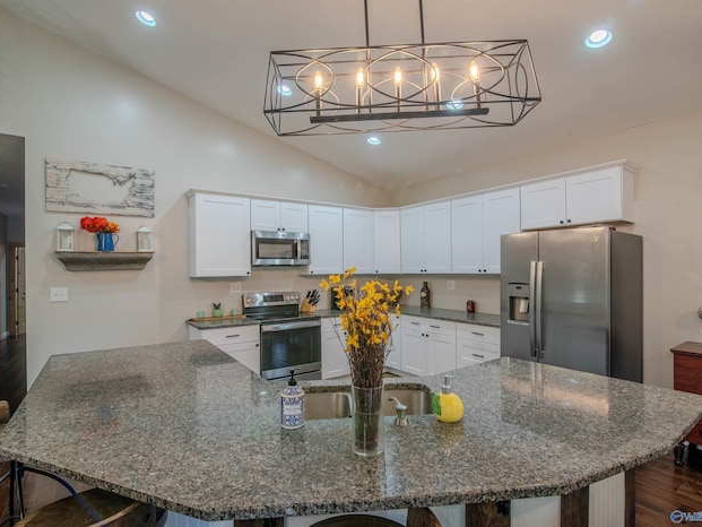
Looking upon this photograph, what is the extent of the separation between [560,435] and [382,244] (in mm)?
4029

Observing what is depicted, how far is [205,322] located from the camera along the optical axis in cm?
382

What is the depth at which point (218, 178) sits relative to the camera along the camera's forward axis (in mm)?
4291

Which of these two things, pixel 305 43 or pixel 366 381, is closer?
pixel 366 381

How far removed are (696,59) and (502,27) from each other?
1.34m

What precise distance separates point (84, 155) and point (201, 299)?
1.81 metres

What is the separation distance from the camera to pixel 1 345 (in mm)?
7157

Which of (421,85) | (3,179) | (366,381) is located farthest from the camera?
(3,179)

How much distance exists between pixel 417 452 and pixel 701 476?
279 cm

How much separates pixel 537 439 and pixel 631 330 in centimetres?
244

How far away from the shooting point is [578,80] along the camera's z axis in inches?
108

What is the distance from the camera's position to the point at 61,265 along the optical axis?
11.3ft

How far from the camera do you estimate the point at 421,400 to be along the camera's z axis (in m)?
1.78

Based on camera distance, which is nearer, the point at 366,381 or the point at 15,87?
the point at 366,381

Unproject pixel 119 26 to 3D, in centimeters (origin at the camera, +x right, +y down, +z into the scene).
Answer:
(-194, -198, 305)

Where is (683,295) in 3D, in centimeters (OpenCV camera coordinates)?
(275, 27, 296)

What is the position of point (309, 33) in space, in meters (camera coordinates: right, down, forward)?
(-0.31, -1.74, 2.73)

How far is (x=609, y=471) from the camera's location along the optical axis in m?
1.02

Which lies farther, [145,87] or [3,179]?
[3,179]

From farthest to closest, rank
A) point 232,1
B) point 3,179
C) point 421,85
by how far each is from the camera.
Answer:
1. point 3,179
2. point 421,85
3. point 232,1

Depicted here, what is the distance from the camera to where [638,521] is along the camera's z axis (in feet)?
6.81

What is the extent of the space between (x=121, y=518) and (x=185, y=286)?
127 inches

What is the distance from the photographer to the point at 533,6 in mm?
2183
